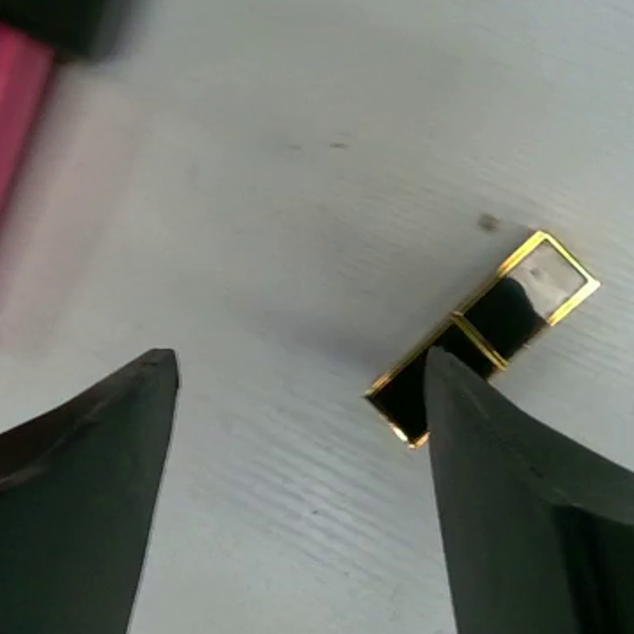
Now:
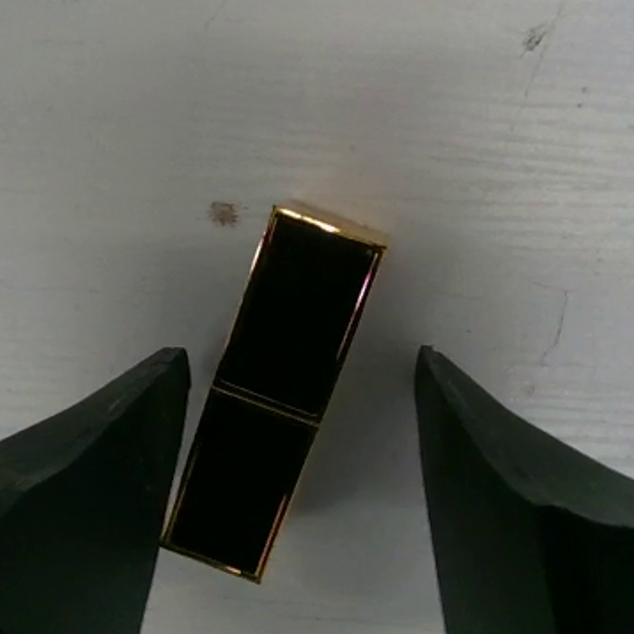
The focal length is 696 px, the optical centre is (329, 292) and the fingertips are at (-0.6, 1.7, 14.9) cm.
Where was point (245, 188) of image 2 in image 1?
[508, 213]
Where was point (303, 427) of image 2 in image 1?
[493, 365]
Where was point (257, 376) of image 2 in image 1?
[486, 322]
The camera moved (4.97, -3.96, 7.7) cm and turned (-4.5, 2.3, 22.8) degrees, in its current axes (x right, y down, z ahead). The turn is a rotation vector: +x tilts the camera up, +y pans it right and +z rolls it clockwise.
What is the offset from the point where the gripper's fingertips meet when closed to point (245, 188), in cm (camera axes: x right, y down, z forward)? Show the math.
Match in image 1: (508, 213)
Lens distortion: small
Without the rotation = (508, 213) rotated by (4.5, -2.3, -22.8) degrees = (426, 101)
Shift in x = 426 - 245 = 181 px
Pixels from centre = 426 - 329 = 97 px
Depth = (focal length * move right - pixels from centre * move ahead) / shift = (696 * 4.97 - 97 * 7.7) / 181 = (3459.12 - 746.9) / 181 = 2712.22 / 181 = 15.0 cm
Right of the camera = (x - centre x) * depth / focal length = (245 - 329) * 15.0 / 696 = -1.8 cm
Down from the camera = (y - centre y) * depth / focal length = (188 - 292) * 15.0 / 696 = -2.2 cm
Offset = (right, down, depth) - fingertips = (-1.8, -2.2, 15.0) - (-0.6, 1.7, 14.9) = (-1.2, -3.9, 0.1) cm
Would the fingertips close on that exact spot? no
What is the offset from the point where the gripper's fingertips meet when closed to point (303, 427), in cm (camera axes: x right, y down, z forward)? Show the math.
Match in image 1: (493, 365)
Lens distortion: small
Without the rotation = (493, 365) rotated by (4.5, -2.3, -22.8) degrees = (469, 248)
Shift in y = 248 - 427 = -179 px
Pixels from centre = 248 - 292 = -44 px
Depth = (focal length * move down - pixels from centre * move ahead) / shift = (696 * (-3.96) - (-44) * 7.7) / (-179) = (-2756.16 - (-338.8)) / (-179) = -2417.36 / (-179) = 13.5 cm
Right of the camera = (x - centre x) * depth / focal length = (303 - 329) * 13.5 / 696 = -0.5 cm
Down from the camera = (y - centre y) * depth / focal length = (427 - 292) * 13.5 / 696 = 2.6 cm
Offset = (right, down, depth) - fingertips = (-0.5, 2.6, 13.5) - (-0.6, 1.7, 14.9) = (0.1, 0.9, -1.4) cm
Would the fingertips close on that exact spot? yes
